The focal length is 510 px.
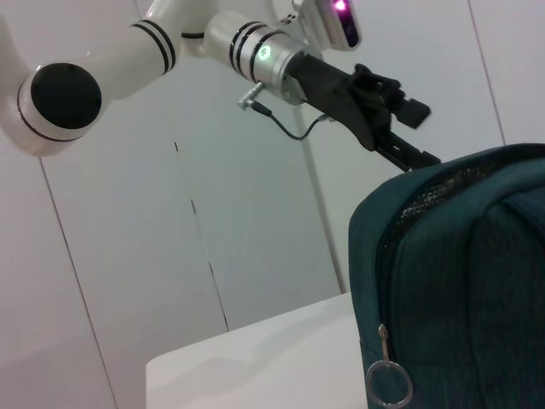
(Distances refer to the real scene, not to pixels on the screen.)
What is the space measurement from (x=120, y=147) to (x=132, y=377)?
61.2 cm

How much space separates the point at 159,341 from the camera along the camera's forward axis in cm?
139.6

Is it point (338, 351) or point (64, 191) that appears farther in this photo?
point (64, 191)

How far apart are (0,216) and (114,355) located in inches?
18.42

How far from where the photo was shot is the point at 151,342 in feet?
4.571

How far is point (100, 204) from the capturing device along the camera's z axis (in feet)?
4.489

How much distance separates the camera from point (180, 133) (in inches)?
54.34

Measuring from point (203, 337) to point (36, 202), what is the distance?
0.566m

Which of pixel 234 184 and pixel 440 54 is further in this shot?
pixel 234 184

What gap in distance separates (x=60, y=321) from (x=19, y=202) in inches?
12.95

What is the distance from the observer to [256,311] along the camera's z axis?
1.424 metres

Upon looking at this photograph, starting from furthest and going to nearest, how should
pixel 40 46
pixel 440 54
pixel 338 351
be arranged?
pixel 40 46
pixel 440 54
pixel 338 351

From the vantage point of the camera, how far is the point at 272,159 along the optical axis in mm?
1404

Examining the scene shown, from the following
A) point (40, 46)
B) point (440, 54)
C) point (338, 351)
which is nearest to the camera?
point (338, 351)

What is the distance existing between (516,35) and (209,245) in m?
0.951

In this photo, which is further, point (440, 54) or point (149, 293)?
point (149, 293)

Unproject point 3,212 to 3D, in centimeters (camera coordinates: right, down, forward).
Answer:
(-70.7, 1.7, 134.1)

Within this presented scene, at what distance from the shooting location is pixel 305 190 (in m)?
1.418

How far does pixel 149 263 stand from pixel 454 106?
0.909m

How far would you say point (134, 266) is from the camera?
138.1 centimetres

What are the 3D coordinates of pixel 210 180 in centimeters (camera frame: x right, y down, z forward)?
(-18.3, -7.0, 139.2)

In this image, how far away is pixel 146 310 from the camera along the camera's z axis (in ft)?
4.555

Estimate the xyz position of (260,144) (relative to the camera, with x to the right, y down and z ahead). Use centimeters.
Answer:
(-4.9, -16.8, 139.9)
